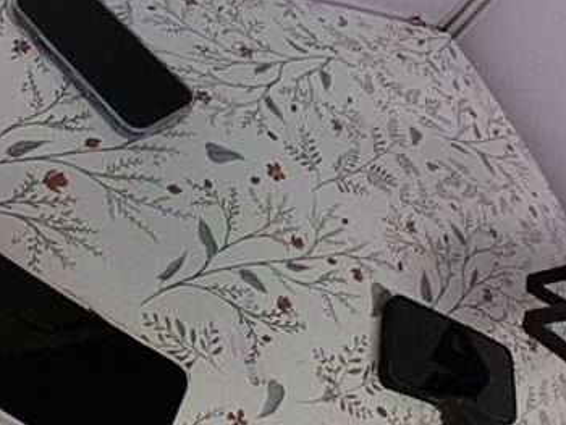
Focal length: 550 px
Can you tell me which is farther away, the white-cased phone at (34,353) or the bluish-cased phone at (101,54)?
the bluish-cased phone

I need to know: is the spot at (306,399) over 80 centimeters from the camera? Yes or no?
no

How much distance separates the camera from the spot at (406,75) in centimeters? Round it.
Roughly 64 centimeters from the viewpoint.

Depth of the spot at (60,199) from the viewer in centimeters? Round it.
About 31 centimeters from the camera.

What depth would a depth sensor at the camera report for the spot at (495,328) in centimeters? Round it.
I'd estimate 48 centimeters.

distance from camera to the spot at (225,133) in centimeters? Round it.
Close to 41 centimeters.

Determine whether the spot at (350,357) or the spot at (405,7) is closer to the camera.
The spot at (350,357) is closer.

